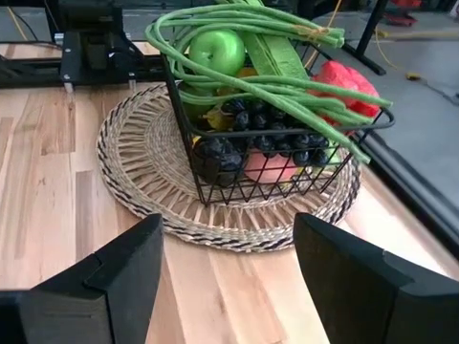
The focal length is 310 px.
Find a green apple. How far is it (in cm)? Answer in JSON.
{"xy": [215, 50], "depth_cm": 42.2}
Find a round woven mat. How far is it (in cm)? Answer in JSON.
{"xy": [178, 206], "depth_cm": 36.5}
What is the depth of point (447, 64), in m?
3.138
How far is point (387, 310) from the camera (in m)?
0.060
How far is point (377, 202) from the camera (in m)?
0.406
